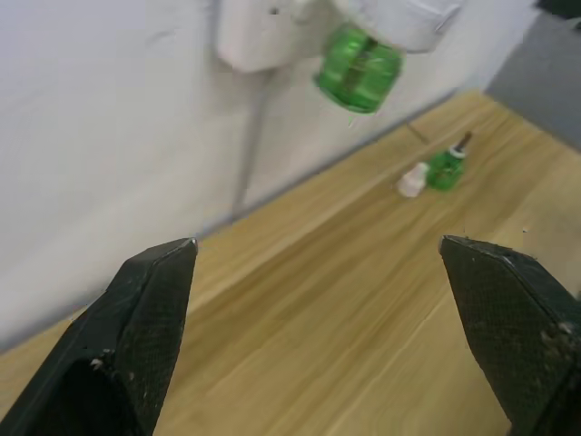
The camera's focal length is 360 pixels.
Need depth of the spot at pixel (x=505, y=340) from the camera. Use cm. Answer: Looks like 7.2 cm.
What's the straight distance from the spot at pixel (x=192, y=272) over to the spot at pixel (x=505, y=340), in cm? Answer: Roughly 7.4 cm.
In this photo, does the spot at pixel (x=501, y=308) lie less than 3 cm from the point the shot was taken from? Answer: no
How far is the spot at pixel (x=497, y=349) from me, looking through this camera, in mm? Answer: About 74 mm from the camera.
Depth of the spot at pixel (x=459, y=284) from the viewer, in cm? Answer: I'd say 9.4 cm.
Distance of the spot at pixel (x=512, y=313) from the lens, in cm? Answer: It's about 7.1 cm away.
